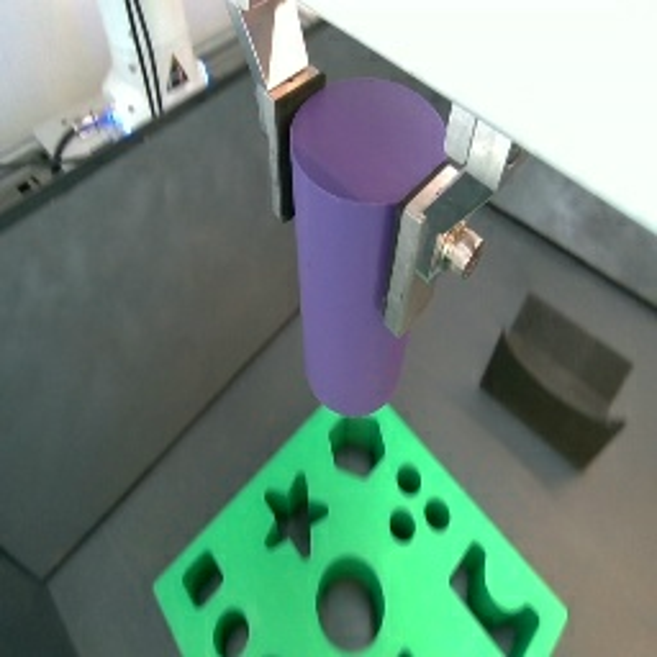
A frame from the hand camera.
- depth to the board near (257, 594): 31.2cm.
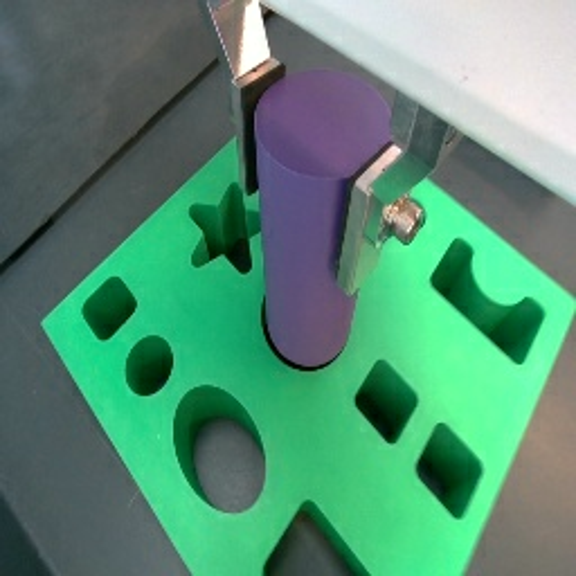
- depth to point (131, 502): 21.4cm.
